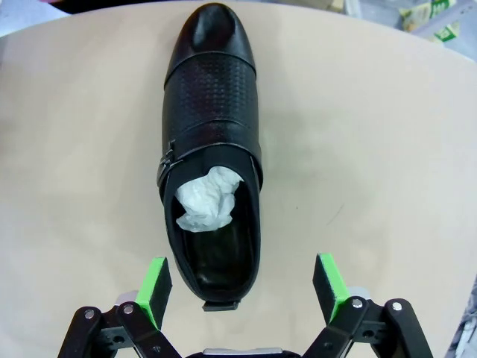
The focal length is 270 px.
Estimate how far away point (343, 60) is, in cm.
26.1
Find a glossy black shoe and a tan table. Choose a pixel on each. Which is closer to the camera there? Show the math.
Glossy black shoe: at (212, 149), depth: about 17.7 cm
Tan table: at (373, 149), depth: about 27.1 cm
Depths: 17.7 < 27.1
Closer: glossy black shoe
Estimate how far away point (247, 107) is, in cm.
21.0
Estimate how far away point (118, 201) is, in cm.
26.9
